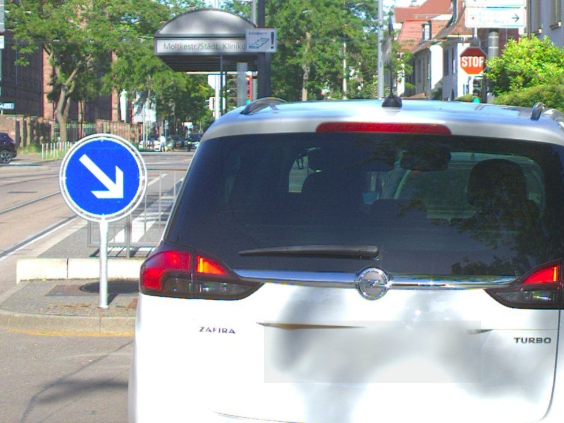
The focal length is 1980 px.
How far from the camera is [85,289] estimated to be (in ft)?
55.8

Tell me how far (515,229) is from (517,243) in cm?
5

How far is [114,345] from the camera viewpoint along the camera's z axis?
45.7 feet

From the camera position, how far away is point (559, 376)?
6401 mm

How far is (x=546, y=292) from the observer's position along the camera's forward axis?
20.8ft

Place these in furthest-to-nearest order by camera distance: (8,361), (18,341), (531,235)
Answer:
1. (18,341)
2. (8,361)
3. (531,235)

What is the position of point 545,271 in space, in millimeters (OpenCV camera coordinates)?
(852, 193, 6403)

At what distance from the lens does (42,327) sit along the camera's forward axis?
48.0 feet

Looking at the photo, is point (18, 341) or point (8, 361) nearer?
point (8, 361)

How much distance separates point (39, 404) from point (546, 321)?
5.25 metres

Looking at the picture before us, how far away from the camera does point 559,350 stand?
6.39 meters

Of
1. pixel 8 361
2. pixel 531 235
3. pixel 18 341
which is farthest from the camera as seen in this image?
pixel 18 341

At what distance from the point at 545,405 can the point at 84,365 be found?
22.2ft

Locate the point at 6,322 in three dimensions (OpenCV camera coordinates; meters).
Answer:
(-2.06, 0.82, 14.95)

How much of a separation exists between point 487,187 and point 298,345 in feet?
2.64

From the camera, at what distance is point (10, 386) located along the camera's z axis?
11724 mm

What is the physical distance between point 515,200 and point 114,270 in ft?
38.4

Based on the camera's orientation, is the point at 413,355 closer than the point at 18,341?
Yes

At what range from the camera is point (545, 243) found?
6.37 m

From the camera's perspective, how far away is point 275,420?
21.3 ft

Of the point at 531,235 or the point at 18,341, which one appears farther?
the point at 18,341

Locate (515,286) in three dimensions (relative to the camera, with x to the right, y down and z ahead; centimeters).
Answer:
(76, 24, 644)

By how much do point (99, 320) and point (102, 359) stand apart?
64.8 inches
